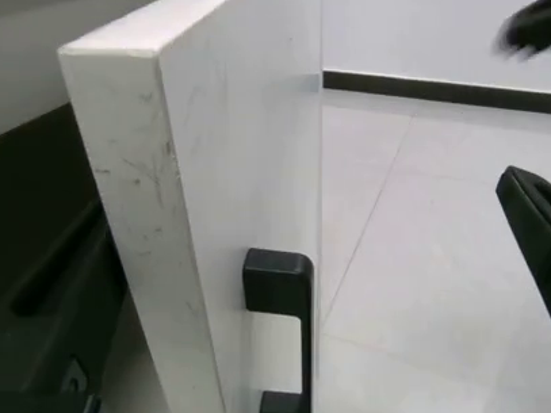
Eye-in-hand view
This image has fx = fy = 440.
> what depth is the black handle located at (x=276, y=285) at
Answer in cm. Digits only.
13.8
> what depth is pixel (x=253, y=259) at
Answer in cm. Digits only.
13.8
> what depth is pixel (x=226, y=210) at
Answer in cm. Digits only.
11.6
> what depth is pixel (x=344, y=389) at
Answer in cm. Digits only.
70.4
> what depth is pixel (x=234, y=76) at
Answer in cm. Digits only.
12.1
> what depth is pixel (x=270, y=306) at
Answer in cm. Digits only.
14.3
